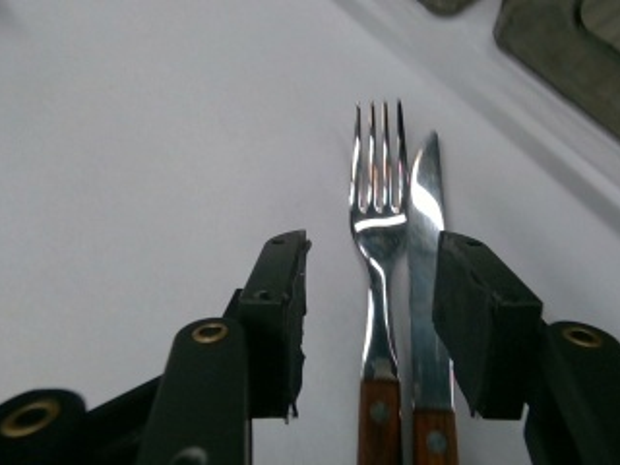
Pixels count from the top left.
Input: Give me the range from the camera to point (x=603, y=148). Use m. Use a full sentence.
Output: Along the camera's viewing axis, point (x=603, y=148) is 0.162 m out.
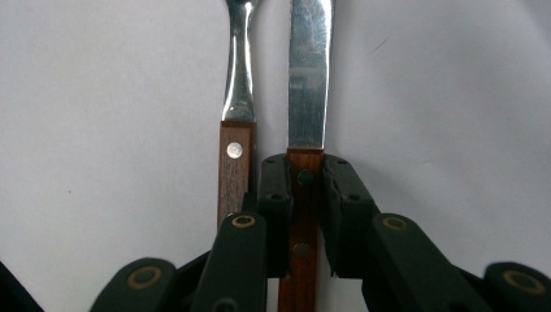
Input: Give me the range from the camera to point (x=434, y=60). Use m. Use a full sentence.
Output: Along the camera's viewing axis, point (x=434, y=60) is 0.100 m out.
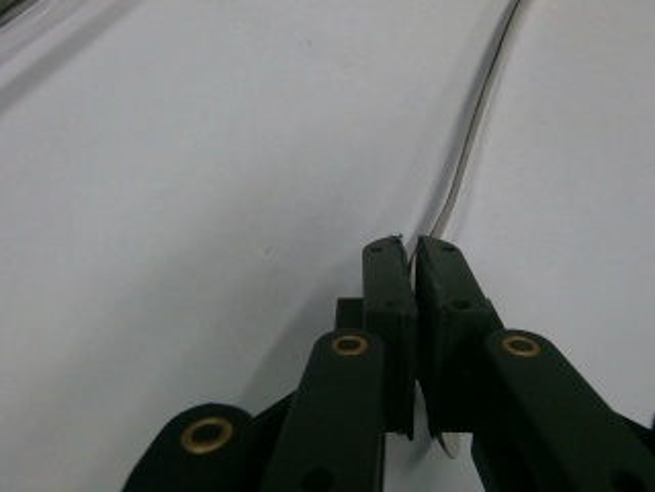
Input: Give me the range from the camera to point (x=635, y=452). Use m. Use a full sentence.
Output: Along the camera's viewing axis, point (x=635, y=452) is 0.047 m out.
